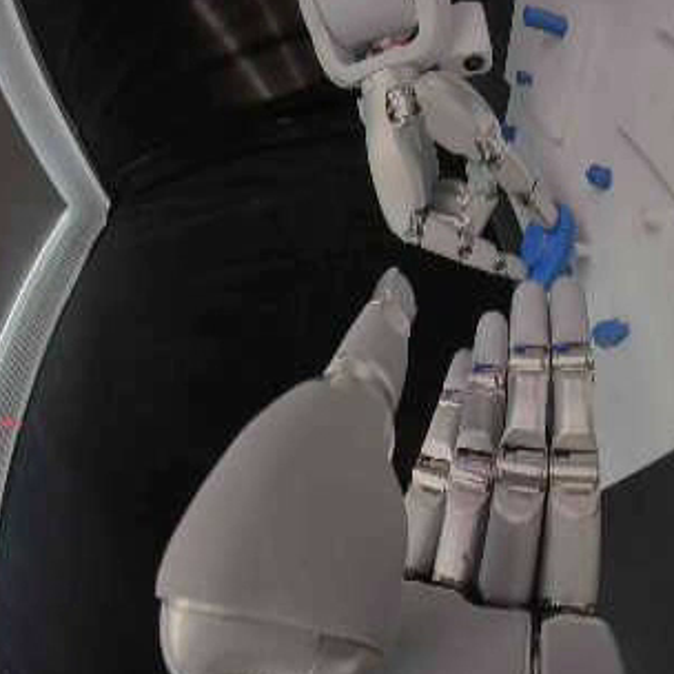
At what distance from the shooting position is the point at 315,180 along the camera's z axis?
4.006ft

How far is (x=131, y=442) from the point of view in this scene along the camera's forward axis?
0.758m

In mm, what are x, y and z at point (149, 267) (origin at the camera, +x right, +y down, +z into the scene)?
(-777, -256, 1128)

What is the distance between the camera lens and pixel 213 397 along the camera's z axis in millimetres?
787

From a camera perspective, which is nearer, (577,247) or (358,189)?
(577,247)

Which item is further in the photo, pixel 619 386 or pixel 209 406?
pixel 209 406

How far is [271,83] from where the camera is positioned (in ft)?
4.344

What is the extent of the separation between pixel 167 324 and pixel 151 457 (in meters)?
0.377

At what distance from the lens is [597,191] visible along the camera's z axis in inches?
6.95

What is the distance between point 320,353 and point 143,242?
103.1 centimetres

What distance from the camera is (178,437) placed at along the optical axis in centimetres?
74.6

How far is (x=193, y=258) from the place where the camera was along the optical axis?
3.608 feet

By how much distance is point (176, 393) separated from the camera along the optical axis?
0.814 meters

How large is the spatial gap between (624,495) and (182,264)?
1.290 meters

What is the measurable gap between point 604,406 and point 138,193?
1.983 m

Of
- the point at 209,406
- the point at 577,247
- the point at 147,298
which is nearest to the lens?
the point at 577,247

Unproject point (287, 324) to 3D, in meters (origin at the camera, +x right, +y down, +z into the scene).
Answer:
(-0.143, -0.030, 0.863)

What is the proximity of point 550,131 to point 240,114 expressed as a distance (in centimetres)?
158.1

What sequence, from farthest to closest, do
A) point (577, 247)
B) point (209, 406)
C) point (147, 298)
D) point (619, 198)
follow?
1. point (147, 298)
2. point (209, 406)
3. point (577, 247)
4. point (619, 198)

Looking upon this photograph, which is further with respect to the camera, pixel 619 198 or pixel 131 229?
pixel 131 229

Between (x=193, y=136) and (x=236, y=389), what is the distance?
1277mm

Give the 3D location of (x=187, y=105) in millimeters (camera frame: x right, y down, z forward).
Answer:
(-767, -962, 1307)

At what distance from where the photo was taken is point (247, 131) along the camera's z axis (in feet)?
4.852
